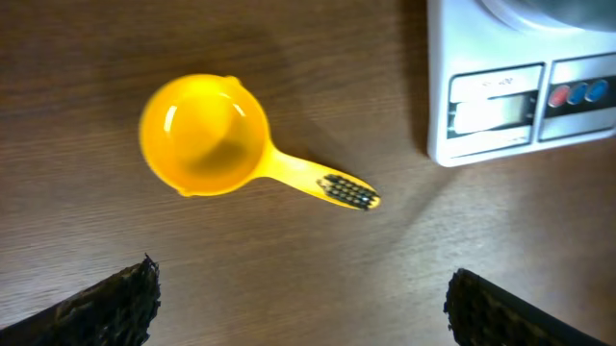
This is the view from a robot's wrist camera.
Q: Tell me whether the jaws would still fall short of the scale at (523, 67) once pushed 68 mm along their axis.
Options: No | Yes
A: Yes
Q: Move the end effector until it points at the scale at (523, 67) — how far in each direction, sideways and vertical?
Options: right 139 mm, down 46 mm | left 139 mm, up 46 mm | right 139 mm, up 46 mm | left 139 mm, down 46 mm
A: right 139 mm, up 46 mm
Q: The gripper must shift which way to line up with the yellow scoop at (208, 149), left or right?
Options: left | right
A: left
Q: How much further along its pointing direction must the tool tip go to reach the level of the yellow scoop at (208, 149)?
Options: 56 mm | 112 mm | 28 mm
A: 112 mm
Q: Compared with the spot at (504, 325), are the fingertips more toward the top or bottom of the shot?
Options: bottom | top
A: top
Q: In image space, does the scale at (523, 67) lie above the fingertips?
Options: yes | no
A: yes
